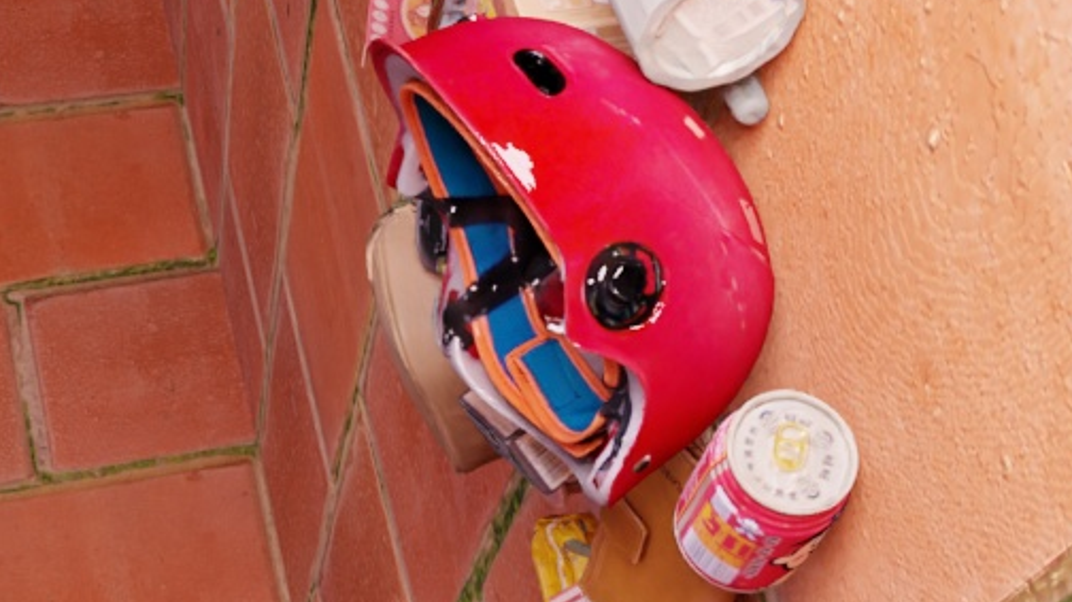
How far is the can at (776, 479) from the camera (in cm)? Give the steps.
Edges: (818, 399), (714, 586)
Actual size ~ 9.8 cm
Apparent size = sqrt((818 - 714)**2 + (586 - 399)**2) = 214 px
Focal length ~ 1950 px
Distance = focal length * actual size / apparent size = 1950 * 9.8 / 214 = 89.3 cm
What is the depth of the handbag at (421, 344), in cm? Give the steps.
Edges: (383, 214), (467, 471)
Actual size ~ 18.6 cm
Apparent size = sqrt((467 - 383)**2 + (471 - 214)**2) = 270 px
Distance = focal length * actual size / apparent size = 1950 * 18.6 / 270 = 134.3 cm
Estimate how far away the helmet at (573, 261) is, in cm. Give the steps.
Edges: (591, 33), (591, 501)
Actual size ~ 22.0 cm
Apparent size = 501 - 33 = 468 px
Distance = focal length * actual size / apparent size = 1950 * 22.0 / 468 = 91.7 cm
